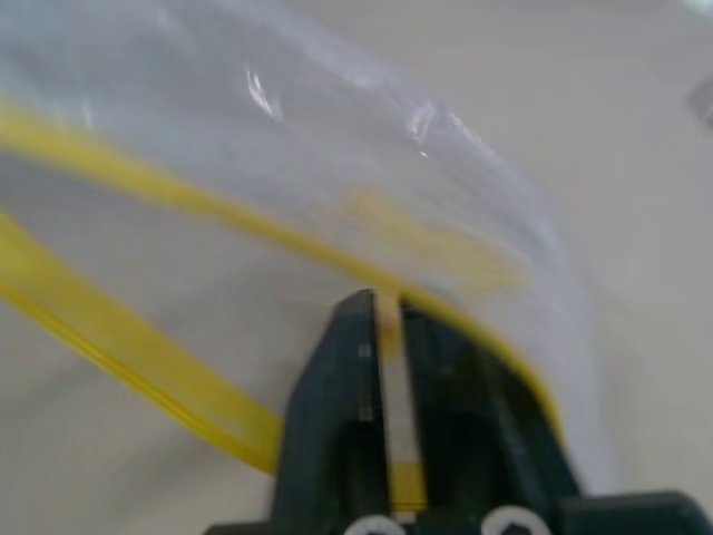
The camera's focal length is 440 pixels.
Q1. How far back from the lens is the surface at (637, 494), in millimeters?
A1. approx. 55 millimeters

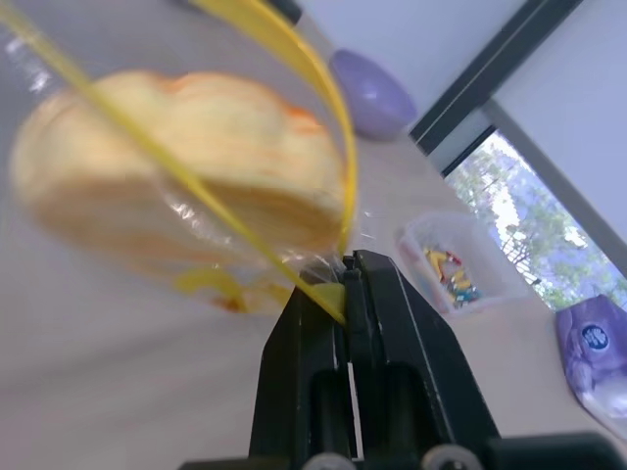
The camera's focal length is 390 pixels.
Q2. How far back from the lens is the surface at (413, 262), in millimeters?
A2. approx. 360 millimeters

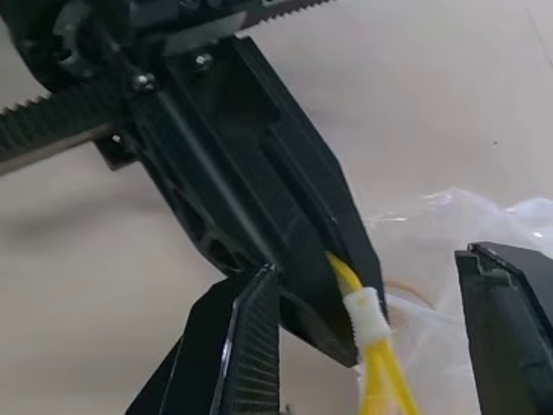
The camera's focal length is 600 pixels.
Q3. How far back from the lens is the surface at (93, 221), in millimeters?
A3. approx. 161 millimeters

